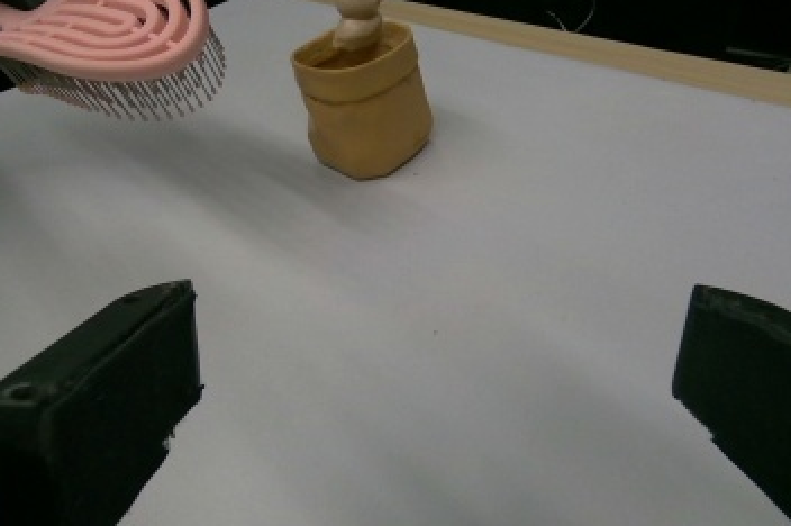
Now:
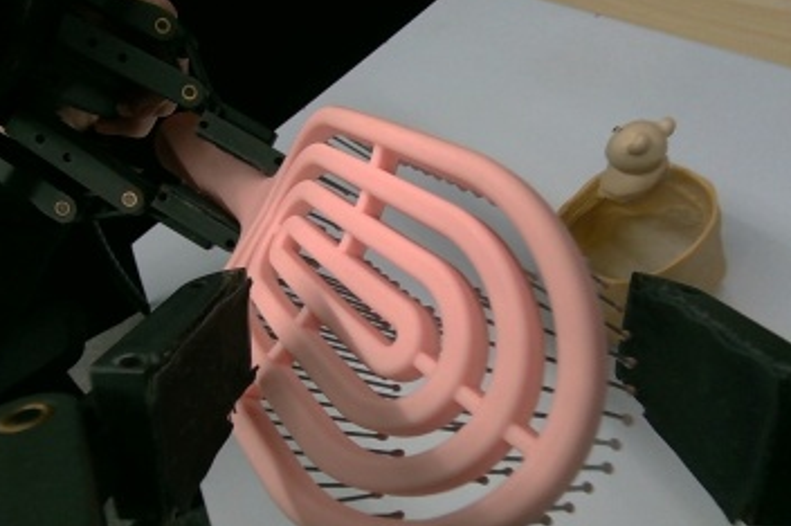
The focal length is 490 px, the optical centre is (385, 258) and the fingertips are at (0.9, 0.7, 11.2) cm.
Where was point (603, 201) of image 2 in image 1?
[339, 53]
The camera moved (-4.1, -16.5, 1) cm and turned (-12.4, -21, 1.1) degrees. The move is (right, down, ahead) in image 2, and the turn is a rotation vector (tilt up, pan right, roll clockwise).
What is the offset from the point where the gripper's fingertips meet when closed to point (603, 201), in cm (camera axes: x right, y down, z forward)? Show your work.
In image 1: (339, 53)
Lens distortion: small
With the camera's turn undone = (339, 53) rotated by (12.4, 21, -1.1) degrees = (523, -98)
Parallax in y = -98 - 201 = -299 px
Pixels from centre = -98 - 258 = -356 px
Depth = (focal length * move down - pixels from centre * move ahead) / parallax = (490 * (-16.5) - (-356) * 1) / (-299) = (-8085 - (-356)) / (-299) = -7729 / (-299) = 25.8 cm
Right of the camera = (x - centre x) * depth / focal length = (603 - 385) * 25.8 / 490 = 11.5 cm
Down from the camera = (y - centre y) * depth / focal length = (201 - 258) * 25.8 / 490 = -3.0 cm
From the fingertips = (right, down, depth) - fingertips = (11.5, -3.0, 25.8) - (0.9, 0.7, 11.2) = (10.6, -3.7, 14.6) cm
Between the fingers? no
